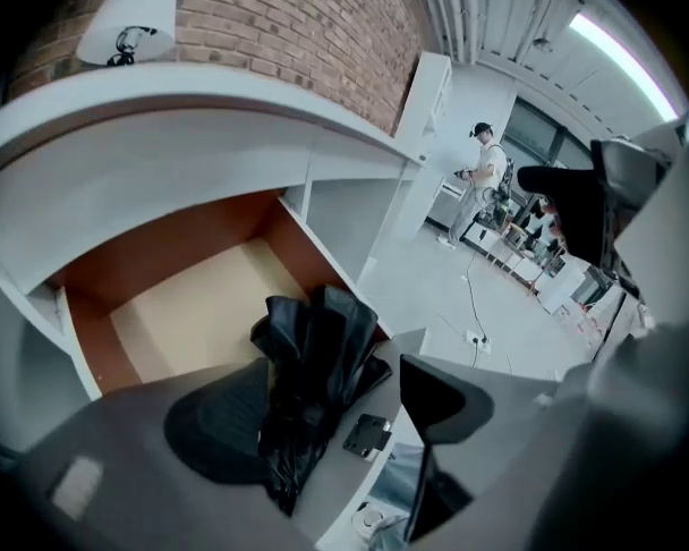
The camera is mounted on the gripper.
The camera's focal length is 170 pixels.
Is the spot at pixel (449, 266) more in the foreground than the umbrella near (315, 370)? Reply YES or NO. NO
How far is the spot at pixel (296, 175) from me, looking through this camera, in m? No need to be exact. 0.19 m, roughly.
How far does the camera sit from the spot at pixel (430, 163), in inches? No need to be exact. 84 in or so.
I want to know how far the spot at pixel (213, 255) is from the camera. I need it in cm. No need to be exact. Depth: 23 cm.
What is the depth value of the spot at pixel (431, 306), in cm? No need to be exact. Its depth is about 112 cm.
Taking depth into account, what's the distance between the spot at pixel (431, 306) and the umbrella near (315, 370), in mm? It comes to 1171 mm.
